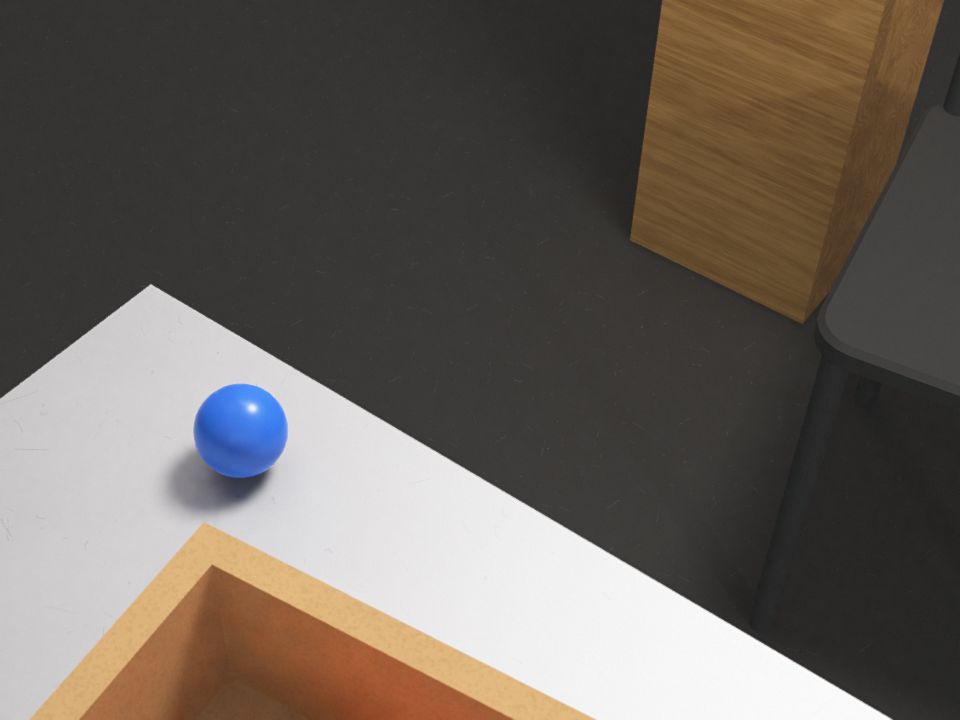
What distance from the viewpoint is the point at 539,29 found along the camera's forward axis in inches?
97.85

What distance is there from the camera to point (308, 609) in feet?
1.70

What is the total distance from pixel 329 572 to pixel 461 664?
129 millimetres

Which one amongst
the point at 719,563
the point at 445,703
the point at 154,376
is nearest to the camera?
the point at 445,703

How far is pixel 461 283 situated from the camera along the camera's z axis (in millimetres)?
2063

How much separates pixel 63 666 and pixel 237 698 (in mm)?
70

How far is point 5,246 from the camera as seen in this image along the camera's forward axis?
6.845 feet

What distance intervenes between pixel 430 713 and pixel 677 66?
1.48 meters

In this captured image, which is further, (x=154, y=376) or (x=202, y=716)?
(x=154, y=376)

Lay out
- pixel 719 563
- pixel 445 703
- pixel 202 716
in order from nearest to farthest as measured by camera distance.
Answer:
pixel 445 703
pixel 202 716
pixel 719 563

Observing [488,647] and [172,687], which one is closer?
[172,687]

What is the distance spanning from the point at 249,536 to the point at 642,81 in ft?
6.14

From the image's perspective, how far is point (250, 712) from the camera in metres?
0.57

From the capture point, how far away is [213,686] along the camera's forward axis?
0.57 metres

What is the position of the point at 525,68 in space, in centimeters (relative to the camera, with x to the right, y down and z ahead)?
(7.2, -46.2, 240.9)

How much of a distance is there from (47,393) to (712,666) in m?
0.32

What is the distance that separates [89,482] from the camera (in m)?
0.65

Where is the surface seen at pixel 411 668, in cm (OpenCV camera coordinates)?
(-2.3, 10.2, 50.3)

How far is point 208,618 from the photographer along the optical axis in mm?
543

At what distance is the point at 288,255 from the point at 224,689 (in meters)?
1.55

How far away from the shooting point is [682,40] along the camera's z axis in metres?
1.86

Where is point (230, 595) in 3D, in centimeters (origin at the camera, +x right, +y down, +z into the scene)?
(-8.8, 8.3, 53.7)
